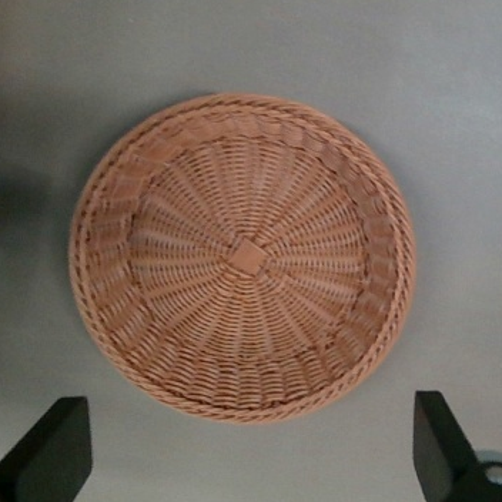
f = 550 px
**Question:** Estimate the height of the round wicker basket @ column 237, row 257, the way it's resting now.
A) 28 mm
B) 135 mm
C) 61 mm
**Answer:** C)

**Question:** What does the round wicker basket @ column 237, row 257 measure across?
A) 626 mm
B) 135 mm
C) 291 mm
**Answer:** C)

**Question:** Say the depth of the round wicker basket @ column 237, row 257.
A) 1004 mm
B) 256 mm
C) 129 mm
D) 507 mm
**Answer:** D)

